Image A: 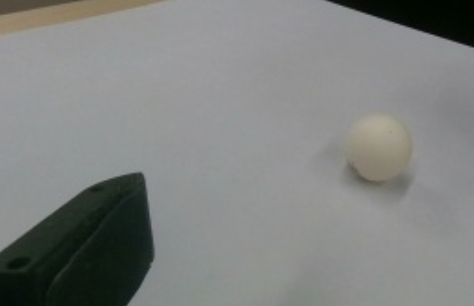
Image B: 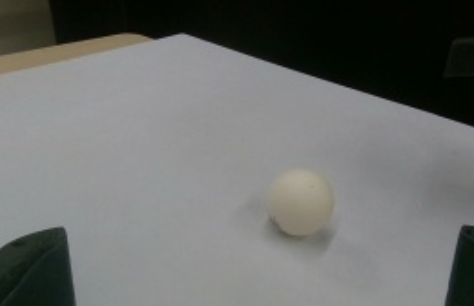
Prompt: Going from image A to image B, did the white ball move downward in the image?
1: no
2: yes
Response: 2

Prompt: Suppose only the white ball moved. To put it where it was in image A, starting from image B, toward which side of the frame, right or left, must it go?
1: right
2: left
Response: 1

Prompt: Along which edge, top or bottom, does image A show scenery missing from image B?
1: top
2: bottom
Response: 2

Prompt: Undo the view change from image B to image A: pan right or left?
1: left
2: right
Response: 2

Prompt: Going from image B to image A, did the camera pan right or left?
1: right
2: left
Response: 2

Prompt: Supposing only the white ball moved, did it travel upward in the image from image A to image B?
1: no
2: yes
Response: 1

